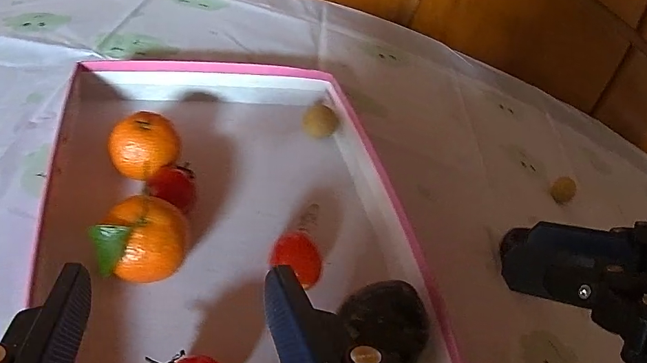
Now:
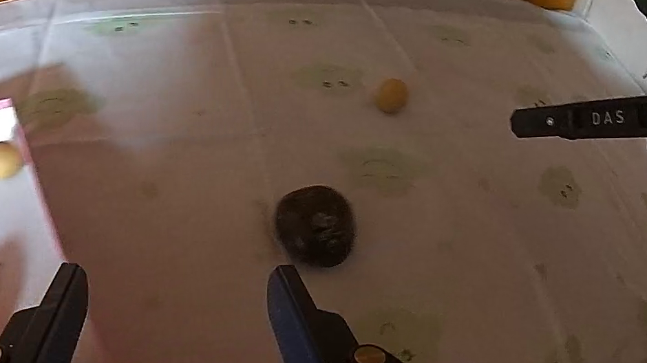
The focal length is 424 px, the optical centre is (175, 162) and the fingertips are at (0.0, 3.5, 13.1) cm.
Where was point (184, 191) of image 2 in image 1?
[446, 203]
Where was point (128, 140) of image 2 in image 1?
[404, 149]
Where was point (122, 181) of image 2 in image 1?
[406, 179]
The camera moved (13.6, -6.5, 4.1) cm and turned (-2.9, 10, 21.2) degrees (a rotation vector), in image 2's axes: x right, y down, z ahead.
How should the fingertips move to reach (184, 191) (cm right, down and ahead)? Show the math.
In image 1: (446, 203)
Lens distortion: too large to triangulate
Estimated depth: about 24.4 cm
Right of the camera = (x - centre x) * depth / focal length = (184 - 175) * 24.4 / 424 = 0.5 cm
Down from the camera = (y - centre y) * depth / focal length = (191 - 162) * 24.4 / 424 = 1.7 cm
From the fingertips = (right, down, depth) - fingertips = (0.5, 1.7, 24.4) - (0.0, 3.5, 13.1) = (0.5, -1.8, 11.3) cm
Between the fingers? no
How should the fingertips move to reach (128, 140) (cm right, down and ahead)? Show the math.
In image 1: (404, 149)
Lens distortion: too large to triangulate
Estimated depth: about 27.1 cm
Right of the camera = (x - centre x) * depth / focal length = (128 - 175) * 27.1 / 424 = -3.0 cm
Down from the camera = (y - centre y) * depth / focal length = (140 - 162) * 27.1 / 424 = -1.4 cm
From the fingertips = (right, down, depth) - fingertips = (-3.0, -1.4, 27.1) - (0.0, 3.5, 13.1) = (-3.0, -4.9, 14.0) cm
Between the fingers? no
